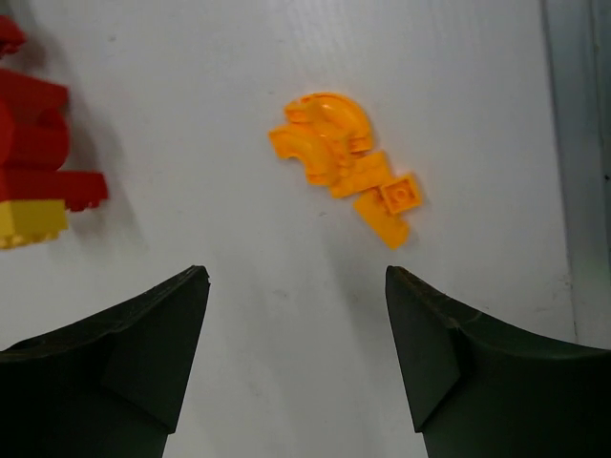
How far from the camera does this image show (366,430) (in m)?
0.257

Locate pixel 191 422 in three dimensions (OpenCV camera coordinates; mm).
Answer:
(-102, 164, 324)

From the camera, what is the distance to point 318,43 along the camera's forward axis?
0.182 m

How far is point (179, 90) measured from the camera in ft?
0.712

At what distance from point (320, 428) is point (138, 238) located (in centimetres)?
19.2

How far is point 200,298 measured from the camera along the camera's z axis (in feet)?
0.477

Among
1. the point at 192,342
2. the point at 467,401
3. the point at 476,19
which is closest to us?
the point at 467,401

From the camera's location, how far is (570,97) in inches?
6.08

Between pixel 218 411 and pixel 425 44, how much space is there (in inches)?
11.75

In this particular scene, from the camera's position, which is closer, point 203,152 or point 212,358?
point 203,152

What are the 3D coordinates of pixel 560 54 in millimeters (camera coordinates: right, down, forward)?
(103, -73, 151)

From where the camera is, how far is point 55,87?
23.8 centimetres

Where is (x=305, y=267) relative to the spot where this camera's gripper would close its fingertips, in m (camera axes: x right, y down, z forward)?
(0.004, 0.004, 0.079)

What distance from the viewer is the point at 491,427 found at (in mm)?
67

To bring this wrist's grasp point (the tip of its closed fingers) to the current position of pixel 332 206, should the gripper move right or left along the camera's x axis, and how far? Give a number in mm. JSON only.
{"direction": "right", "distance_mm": 19}

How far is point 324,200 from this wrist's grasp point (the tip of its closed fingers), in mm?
70

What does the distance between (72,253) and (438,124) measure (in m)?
0.291

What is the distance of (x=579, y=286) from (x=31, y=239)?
0.297 metres

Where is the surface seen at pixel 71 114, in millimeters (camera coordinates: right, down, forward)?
(-162, -81, 252)

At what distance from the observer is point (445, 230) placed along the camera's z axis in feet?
0.627

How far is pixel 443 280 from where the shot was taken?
20.1cm

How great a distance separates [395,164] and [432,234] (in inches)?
1.62

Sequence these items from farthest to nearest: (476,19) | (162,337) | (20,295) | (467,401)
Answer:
(20,295)
(476,19)
(162,337)
(467,401)

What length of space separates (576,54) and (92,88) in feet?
0.865

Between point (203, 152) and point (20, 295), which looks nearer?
point (203, 152)

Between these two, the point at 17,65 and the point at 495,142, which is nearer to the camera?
the point at 495,142

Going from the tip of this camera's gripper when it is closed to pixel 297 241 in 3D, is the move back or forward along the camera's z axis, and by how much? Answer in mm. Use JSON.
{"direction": "forward", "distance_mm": 74}
